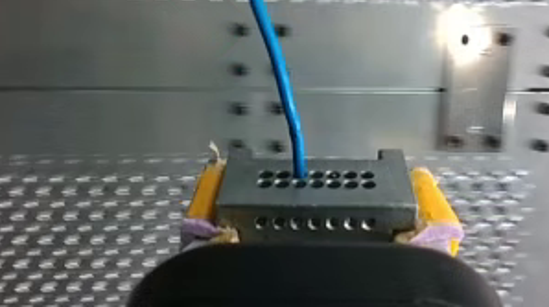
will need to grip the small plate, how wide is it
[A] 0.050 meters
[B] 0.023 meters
[A] 0.050 meters
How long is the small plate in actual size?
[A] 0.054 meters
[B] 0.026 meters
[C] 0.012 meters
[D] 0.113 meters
[D] 0.113 meters
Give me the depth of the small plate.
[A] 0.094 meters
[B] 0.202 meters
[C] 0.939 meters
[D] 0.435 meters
[D] 0.435 meters
